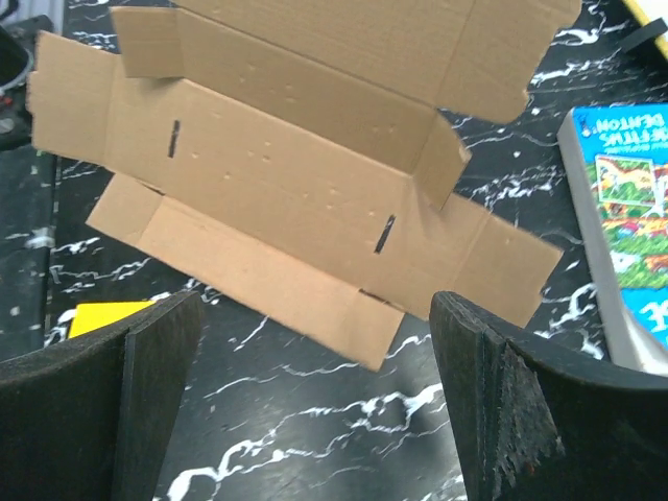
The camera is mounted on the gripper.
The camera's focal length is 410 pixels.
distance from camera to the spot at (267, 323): 0.310 meters.
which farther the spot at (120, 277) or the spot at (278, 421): The spot at (120, 277).
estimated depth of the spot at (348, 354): 0.291 meters.
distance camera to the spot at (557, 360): 0.077 meters.
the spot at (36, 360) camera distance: 0.085 meters.
